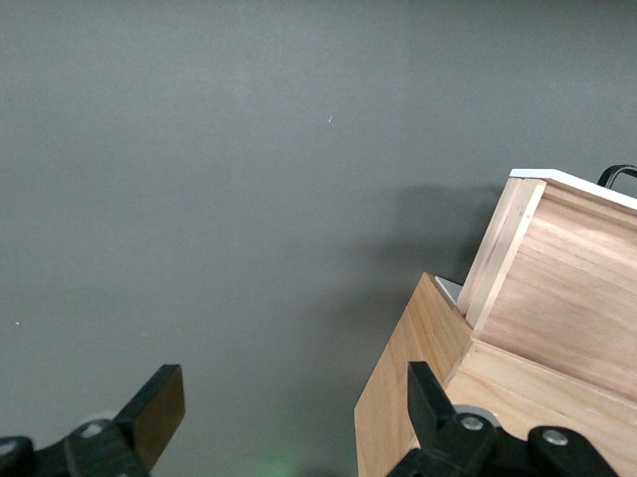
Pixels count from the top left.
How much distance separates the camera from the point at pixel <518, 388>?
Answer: Close to 36.6cm.
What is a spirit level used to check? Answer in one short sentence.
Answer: A spirit level checks whether a surface is perfectly horizontal or vertical.
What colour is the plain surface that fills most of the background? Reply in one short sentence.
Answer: The background surface is grey.
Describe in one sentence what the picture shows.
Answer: A wooden box-like object with an open drawer-like part sits at the right on a plain surface, with the two dark jaws of a gripper at the bottom edge.
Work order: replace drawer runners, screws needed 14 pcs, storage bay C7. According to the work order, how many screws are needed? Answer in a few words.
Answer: 14 pcs
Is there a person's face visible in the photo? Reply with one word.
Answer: No
